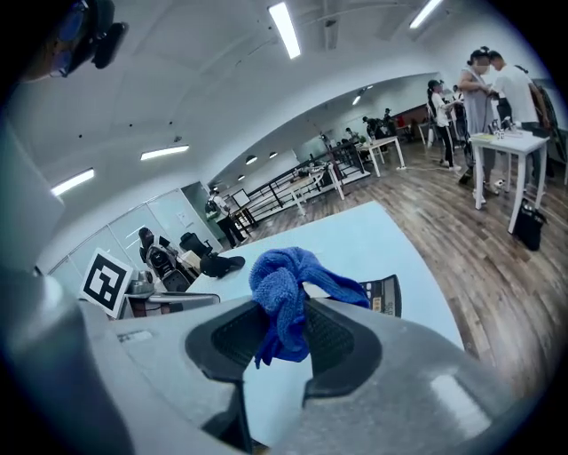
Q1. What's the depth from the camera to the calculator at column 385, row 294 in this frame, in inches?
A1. 8.2 inches

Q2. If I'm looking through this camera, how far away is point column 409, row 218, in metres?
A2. 1.268 metres

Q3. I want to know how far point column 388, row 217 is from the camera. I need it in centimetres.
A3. 42.9 centimetres

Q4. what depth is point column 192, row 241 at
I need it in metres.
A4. 3.035 metres

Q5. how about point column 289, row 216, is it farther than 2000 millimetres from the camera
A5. yes

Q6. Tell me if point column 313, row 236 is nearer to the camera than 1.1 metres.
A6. yes

